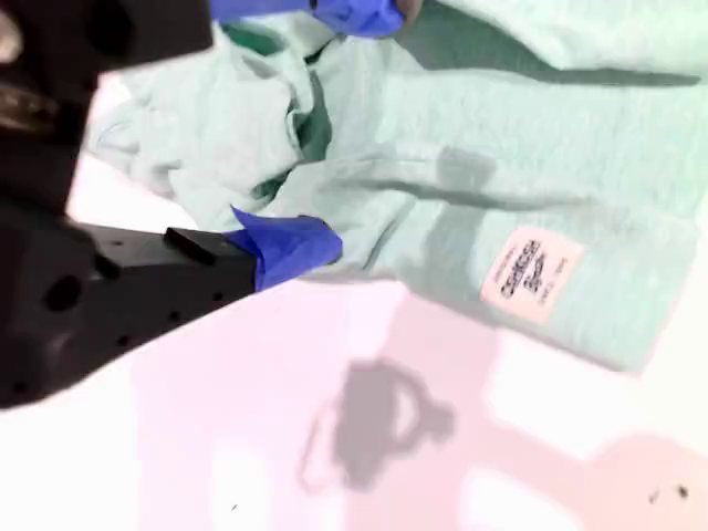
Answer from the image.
Need depth of the spot at pixel (363,433) from the camera. A rough figure will do. -> The distance between the lens and the spot at pixel (363,433) is 7 inches.
What is the distance between the camera and the spot at pixel (626,503)? A rough figure will do. -> The z-distance from the camera to the spot at pixel (626,503) is 5 inches.
Can you tell how far the spot at pixel (404,373) is from the camera? A rough figure will do. -> The spot at pixel (404,373) sits 7 inches from the camera.
Is it the spot at pixel (366,368) or the spot at pixel (42,490) that's closer to the camera? -> Measured from the camera, the closer of the spot at pixel (366,368) and the spot at pixel (42,490) is the spot at pixel (366,368).
please estimate depth for the spot at pixel (215,409)
A rough figure will do. -> The z-distance from the camera to the spot at pixel (215,409) is 9 inches.
The spot at pixel (363,433) from the spot at pixel (558,434), distance? A rough figure will do. -> The distance from the spot at pixel (363,433) to the spot at pixel (558,434) is 3 inches.
